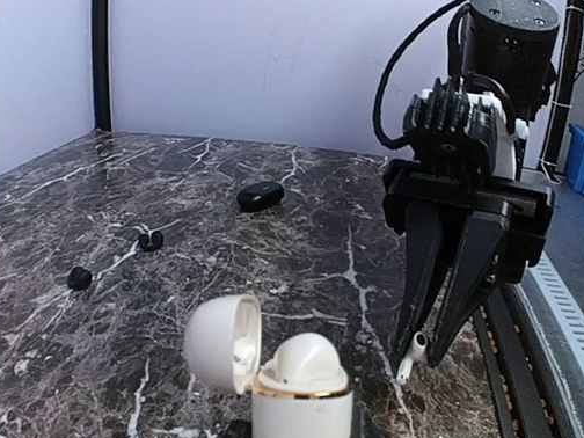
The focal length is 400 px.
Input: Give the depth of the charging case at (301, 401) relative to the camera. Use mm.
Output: 71 millimeters
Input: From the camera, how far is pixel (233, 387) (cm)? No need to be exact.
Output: 8 centimeters
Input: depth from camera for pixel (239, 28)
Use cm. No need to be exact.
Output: 75 centimeters
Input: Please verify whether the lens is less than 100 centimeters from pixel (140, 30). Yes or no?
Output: Yes
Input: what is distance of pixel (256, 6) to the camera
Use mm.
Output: 720 millimeters
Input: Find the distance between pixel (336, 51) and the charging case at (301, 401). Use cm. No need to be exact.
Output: 76 centimeters
